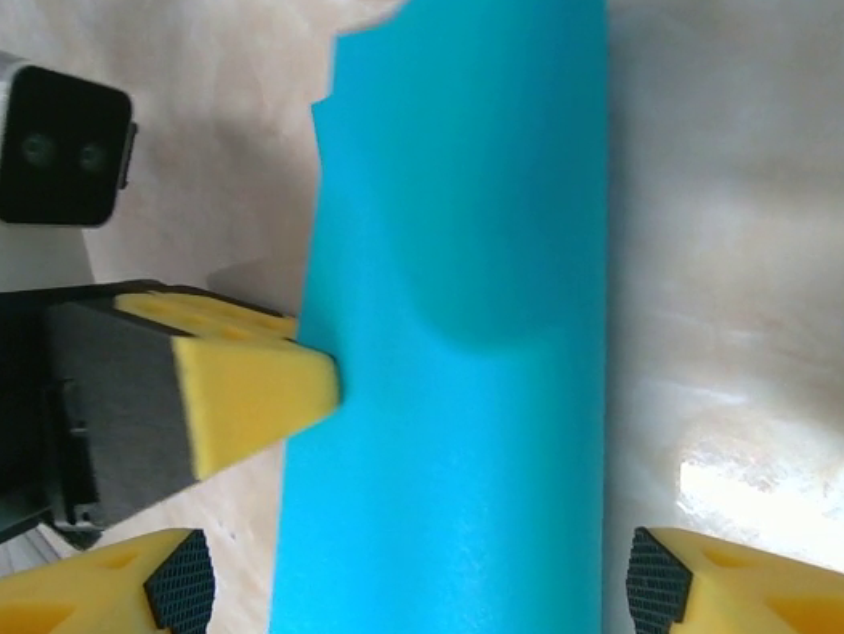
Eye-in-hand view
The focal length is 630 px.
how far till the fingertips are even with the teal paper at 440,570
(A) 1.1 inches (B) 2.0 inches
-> (A)
